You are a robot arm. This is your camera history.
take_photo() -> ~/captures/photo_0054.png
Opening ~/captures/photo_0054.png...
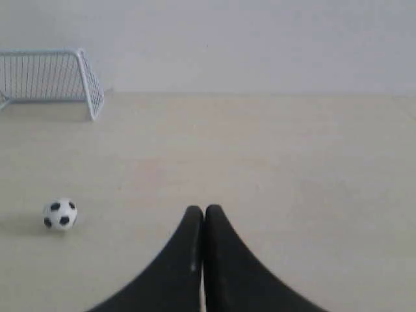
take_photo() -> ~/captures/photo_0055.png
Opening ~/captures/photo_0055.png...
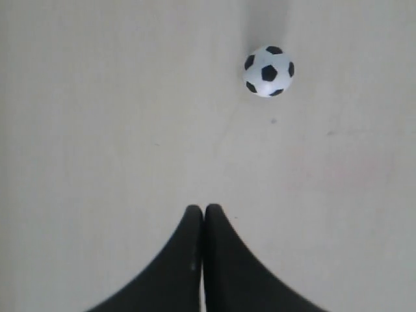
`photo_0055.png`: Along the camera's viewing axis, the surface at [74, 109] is 22.8 cm out.
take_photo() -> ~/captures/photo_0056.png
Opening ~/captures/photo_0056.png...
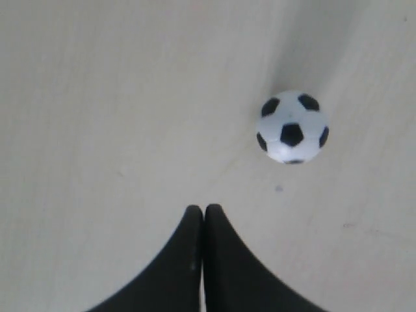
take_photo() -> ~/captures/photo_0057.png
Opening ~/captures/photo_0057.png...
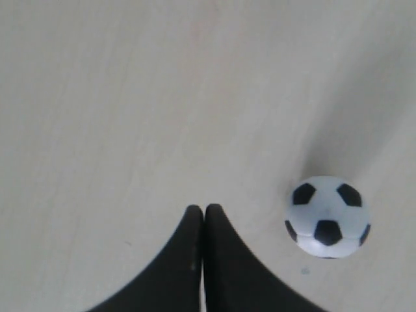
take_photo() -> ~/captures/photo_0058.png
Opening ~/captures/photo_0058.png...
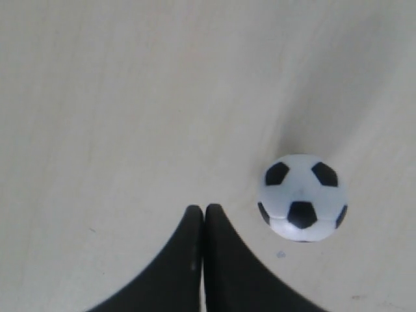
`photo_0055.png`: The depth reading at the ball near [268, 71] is 20.5 cm.
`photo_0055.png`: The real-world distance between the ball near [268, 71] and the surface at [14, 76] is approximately 17.0 cm.
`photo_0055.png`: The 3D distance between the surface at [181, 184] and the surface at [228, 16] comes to 13.0 cm.
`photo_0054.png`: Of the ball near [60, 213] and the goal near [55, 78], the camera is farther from the goal.
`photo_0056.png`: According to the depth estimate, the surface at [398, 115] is 17.8 cm from the camera.
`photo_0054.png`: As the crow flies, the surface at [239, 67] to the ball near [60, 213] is 42.6 cm.
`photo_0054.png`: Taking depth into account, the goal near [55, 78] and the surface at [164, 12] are 24.1 cm apart.
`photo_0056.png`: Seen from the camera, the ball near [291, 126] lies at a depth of 14.0 cm.
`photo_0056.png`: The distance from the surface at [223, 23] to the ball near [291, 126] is 6.3 cm.
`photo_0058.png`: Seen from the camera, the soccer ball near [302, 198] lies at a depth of 11.2 cm.
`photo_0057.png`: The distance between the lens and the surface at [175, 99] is 14.6 cm.
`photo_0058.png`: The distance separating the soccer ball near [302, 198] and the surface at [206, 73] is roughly 6.2 cm.
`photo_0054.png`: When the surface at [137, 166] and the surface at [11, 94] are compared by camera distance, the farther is the surface at [11, 94].
